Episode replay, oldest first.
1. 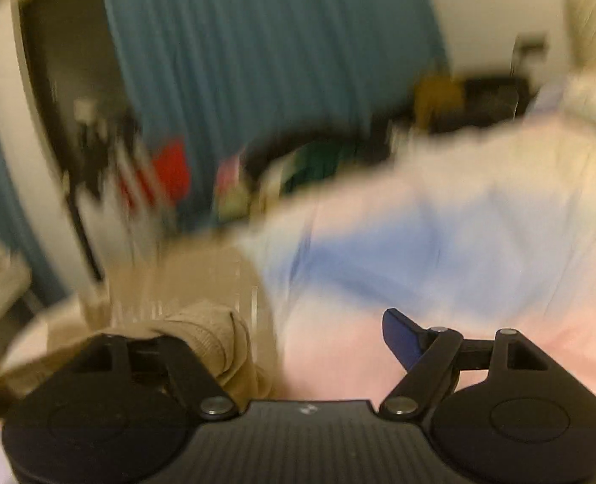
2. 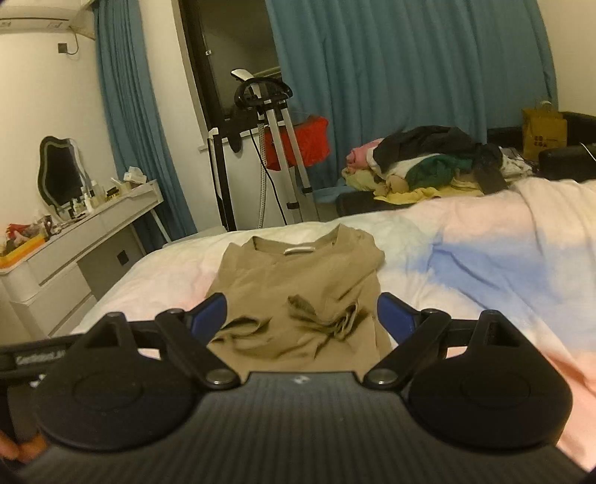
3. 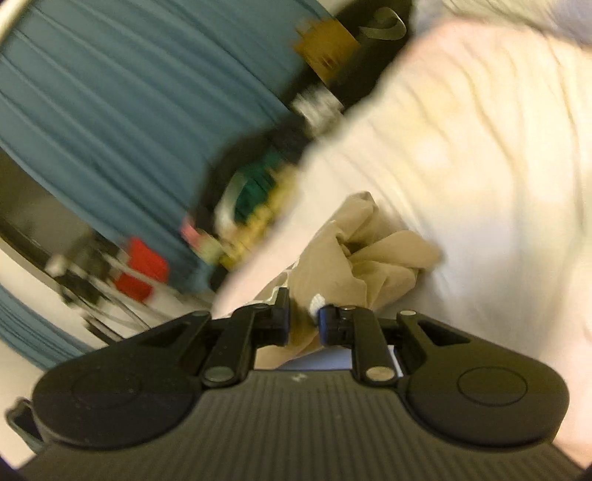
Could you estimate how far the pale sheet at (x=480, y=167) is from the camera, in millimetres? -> 221 mm
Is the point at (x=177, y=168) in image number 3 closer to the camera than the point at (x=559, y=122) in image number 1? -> no
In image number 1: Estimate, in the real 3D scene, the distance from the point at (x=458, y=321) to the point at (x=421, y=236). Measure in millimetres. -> 148 mm
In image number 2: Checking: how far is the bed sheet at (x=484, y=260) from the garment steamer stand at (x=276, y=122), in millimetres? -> 881 mm
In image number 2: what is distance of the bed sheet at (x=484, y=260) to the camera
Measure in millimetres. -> 295 mm
